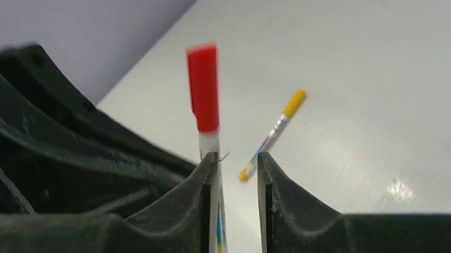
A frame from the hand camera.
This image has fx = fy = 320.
Would nudging the red cap located at column 201, row 57 leftward in the camera's view give it more room from the yellow cap located at column 297, row 98?
[a] yes
[b] no
Answer: a
Which would a tape measure from the camera show a smaller reading for, the red cap located at column 201, row 57 or the yellow cap located at column 297, row 98?
[a] the red cap
[b] the yellow cap
Answer: a
Which arrow key, left or right, moves a cursor on this image from the red cap located at column 201, row 57 toward the yellow cap located at column 297, row 98?
[a] left
[b] right
Answer: b
If someone said the yellow cap located at column 297, row 98 is farther from the camera than the red cap located at column 201, row 57, would they be wrong or right?
[a] right
[b] wrong
Answer: a
